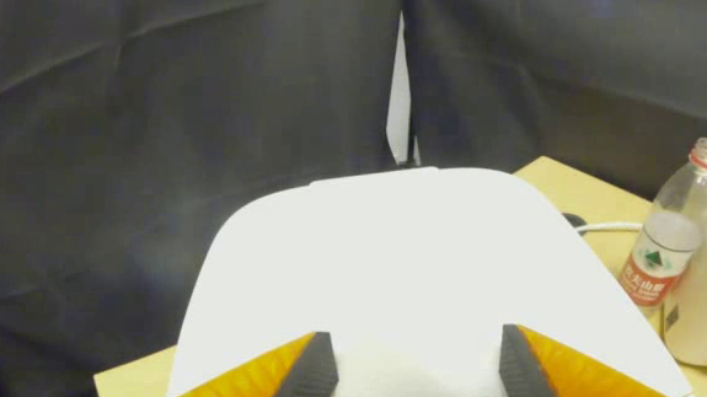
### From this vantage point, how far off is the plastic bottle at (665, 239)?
11.2in

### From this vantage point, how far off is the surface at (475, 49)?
25.1in

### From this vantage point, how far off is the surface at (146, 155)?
24.6in

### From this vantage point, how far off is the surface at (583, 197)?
22.4in

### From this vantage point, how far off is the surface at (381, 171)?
33.2in

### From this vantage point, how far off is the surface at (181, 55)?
22.5in

